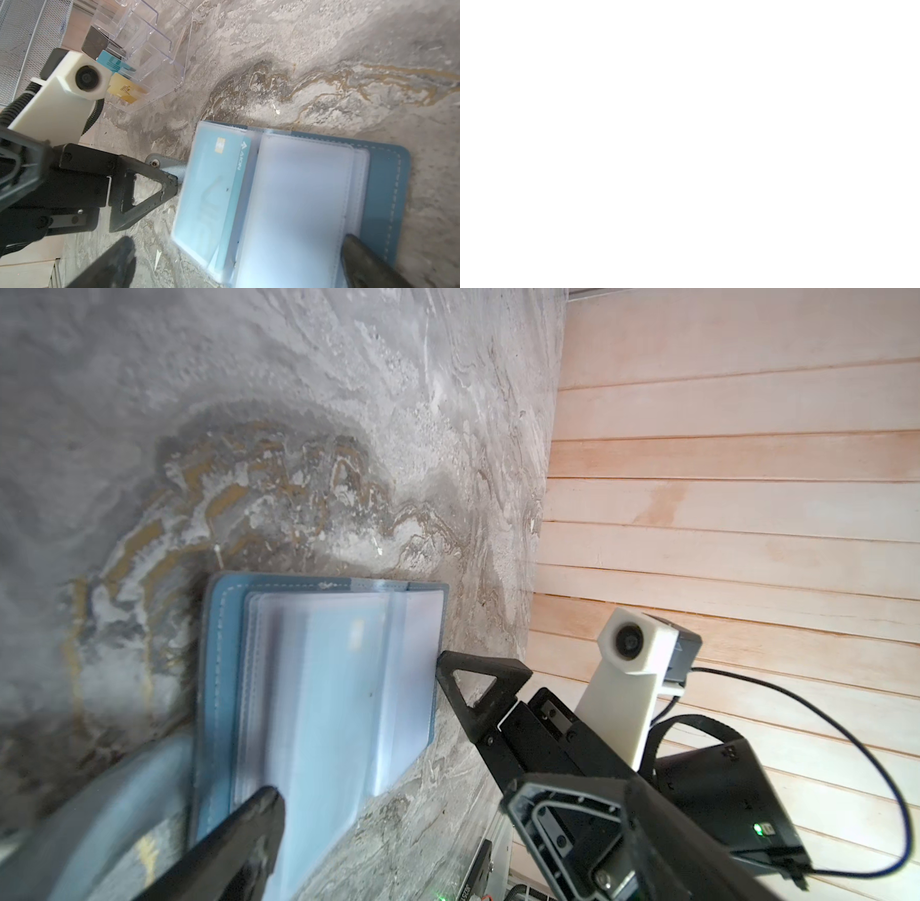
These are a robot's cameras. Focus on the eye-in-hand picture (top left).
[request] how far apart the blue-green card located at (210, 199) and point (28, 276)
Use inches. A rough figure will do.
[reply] approx. 31 in
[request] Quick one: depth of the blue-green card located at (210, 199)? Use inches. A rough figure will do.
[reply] approx. 6 in
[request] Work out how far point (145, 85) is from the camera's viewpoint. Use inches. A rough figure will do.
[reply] approx. 13 in
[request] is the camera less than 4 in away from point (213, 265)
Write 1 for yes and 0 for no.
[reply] 0
